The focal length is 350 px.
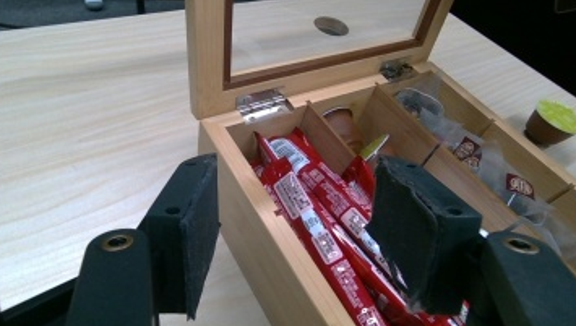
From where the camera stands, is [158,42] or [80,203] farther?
[158,42]

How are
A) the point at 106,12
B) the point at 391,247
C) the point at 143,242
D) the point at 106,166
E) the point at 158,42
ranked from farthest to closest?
1. the point at 106,12
2. the point at 158,42
3. the point at 106,166
4. the point at 391,247
5. the point at 143,242

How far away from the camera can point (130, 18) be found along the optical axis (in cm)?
40.3

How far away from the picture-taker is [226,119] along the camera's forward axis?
0.23 meters

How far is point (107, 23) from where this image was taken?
38.7 cm

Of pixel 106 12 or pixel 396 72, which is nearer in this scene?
pixel 396 72

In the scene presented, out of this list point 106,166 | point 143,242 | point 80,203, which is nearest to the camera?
point 143,242

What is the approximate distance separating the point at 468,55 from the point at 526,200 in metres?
0.33

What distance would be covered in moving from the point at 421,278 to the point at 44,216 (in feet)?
0.82

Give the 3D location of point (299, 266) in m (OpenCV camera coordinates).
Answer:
(0.005, 0.051, 0.173)

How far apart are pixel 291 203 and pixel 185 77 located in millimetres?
222

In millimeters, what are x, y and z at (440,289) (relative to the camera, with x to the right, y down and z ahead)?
(34, 28, 80)

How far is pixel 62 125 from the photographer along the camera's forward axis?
28.4 cm

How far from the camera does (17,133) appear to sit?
26.9 cm

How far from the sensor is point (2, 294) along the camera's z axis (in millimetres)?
197

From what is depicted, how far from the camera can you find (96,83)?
0.32m

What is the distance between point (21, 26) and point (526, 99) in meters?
1.62

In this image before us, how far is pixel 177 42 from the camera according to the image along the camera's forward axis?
0.39 m

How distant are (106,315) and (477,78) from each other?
1.748 feet

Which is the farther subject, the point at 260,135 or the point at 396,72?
the point at 396,72

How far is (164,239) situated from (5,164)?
0.844ft

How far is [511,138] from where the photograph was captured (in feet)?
0.93

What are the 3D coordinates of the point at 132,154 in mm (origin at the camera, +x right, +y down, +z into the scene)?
(-128, -7, 281)
